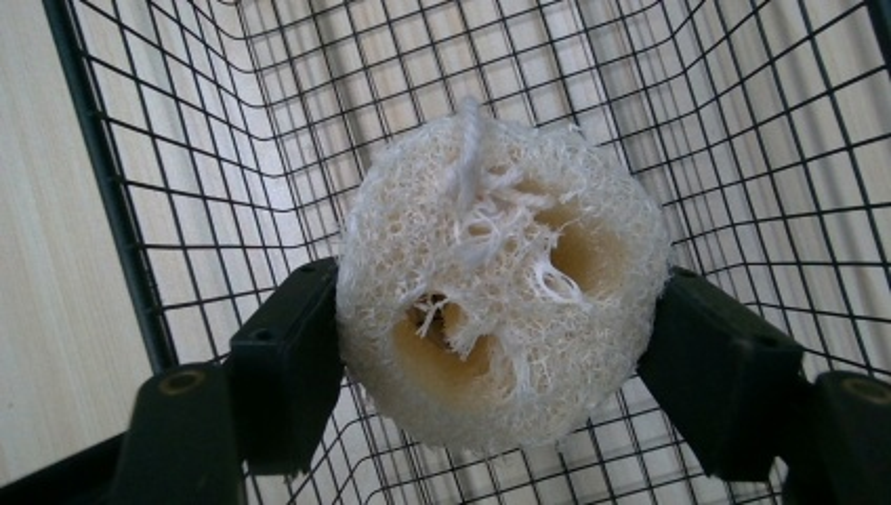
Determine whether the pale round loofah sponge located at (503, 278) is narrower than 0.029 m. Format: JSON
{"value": false}
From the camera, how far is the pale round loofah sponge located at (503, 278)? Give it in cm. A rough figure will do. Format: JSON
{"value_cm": 7}
